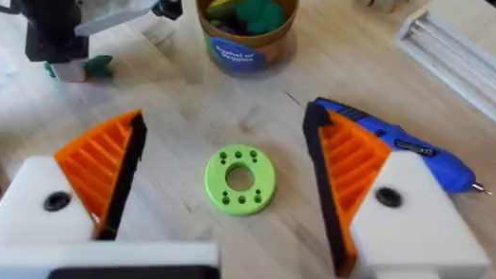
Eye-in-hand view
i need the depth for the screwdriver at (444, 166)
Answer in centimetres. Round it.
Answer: Maybe 41 cm.
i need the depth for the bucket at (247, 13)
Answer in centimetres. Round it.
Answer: Maybe 46 cm.
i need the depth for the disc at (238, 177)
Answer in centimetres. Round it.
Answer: Maybe 45 cm.
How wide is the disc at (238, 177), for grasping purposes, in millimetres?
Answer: Looks like 86 mm.
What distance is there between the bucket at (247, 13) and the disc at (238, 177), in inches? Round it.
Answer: Just about 9 in.
